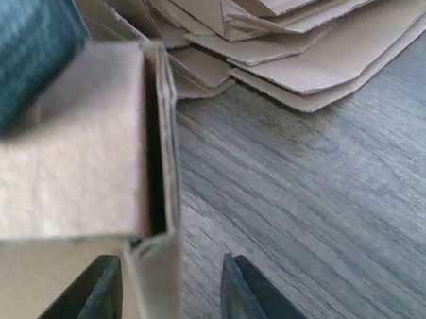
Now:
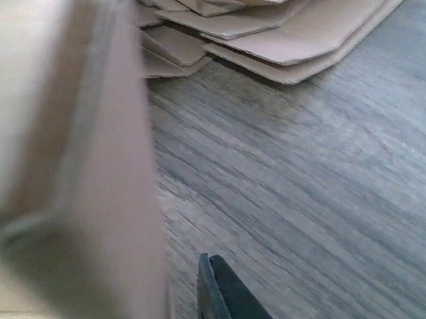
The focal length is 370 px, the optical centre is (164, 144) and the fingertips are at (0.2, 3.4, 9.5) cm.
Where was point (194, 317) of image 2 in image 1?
out of view
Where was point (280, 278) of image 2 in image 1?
[290, 295]
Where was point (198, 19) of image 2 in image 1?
[224, 44]
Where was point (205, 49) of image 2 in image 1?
[229, 73]
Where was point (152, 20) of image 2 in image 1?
[181, 42]
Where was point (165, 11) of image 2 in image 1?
[193, 35]
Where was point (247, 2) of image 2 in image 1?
[271, 30]
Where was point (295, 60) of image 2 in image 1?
[314, 90]
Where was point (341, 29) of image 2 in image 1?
[360, 59]
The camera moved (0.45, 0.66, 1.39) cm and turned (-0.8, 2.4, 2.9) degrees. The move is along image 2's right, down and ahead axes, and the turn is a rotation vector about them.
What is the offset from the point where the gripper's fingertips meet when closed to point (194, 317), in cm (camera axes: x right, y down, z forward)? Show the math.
Match in image 1: out of view, so can't triangulate
Estimated depth ~ 13.4 cm
Right of the camera = (x - centre x) * depth / focal length = (194 - 164) * 13.4 / 370 = 1.1 cm
Down from the camera = (y - centre y) * depth / focal length = (317 - 144) * 13.4 / 370 = 6.3 cm
From the fingertips = (right, down, depth) - fingertips = (1.1, 6.3, 13.4) - (0.2, 3.4, 9.5) = (0.9, 2.9, 3.9) cm
Between the fingers? no
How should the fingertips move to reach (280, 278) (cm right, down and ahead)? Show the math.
Match in image 1: (290, 295)
Lens distortion: small
Corrected for the turn = (290, 295) rotated by (0.8, -2.4, -2.9) degrees = (279, 281)
Disparity in y = 281 - 278 = 3 px, too small to triangulate
Estimated depth ~ 14.0 cm
Right of the camera = (x - centre x) * depth / focal length = (280 - 164) * 14.0 / 370 = 4.4 cm
Down from the camera = (y - centre y) * depth / focal length = (278 - 144) * 14.0 / 370 = 5.1 cm
From the fingertips = (right, down, depth) - fingertips = (4.4, 5.1, 14.0) - (0.2, 3.4, 9.5) = (4.2, 1.7, 4.5) cm
Between the fingers? no
